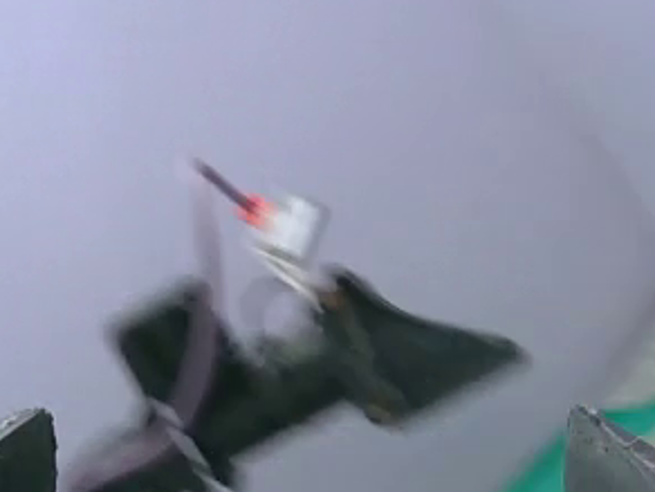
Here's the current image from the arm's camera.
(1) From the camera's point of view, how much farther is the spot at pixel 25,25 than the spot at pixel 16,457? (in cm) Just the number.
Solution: 74.1
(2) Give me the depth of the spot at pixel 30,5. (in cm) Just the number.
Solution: 87.3
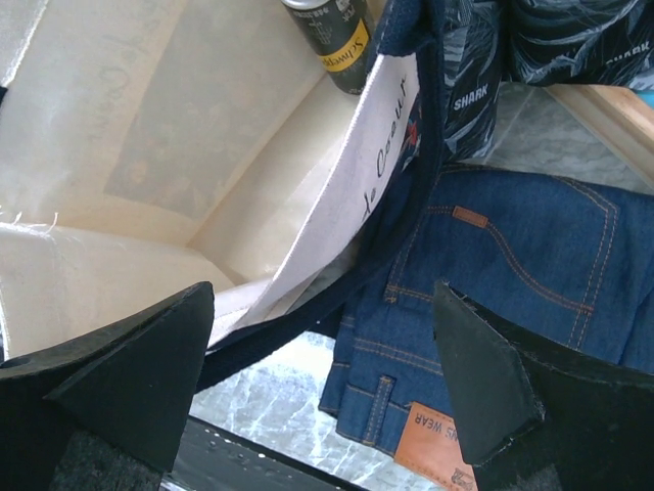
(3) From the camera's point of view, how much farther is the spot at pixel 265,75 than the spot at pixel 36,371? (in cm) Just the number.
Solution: 30.4
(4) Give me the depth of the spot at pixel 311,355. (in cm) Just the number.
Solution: 38.8
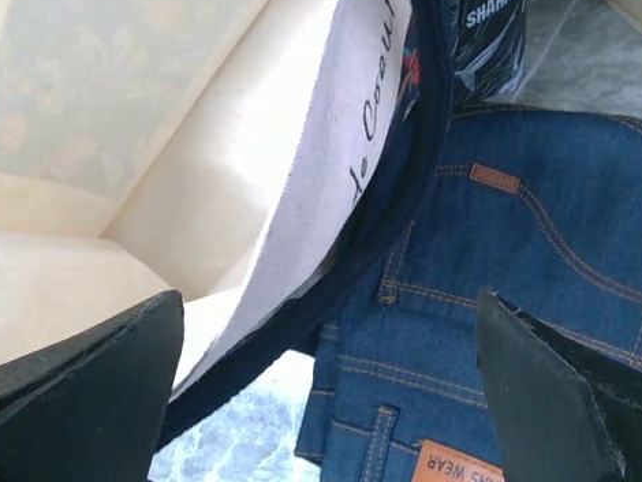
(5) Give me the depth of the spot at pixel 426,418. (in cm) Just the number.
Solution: 31.7
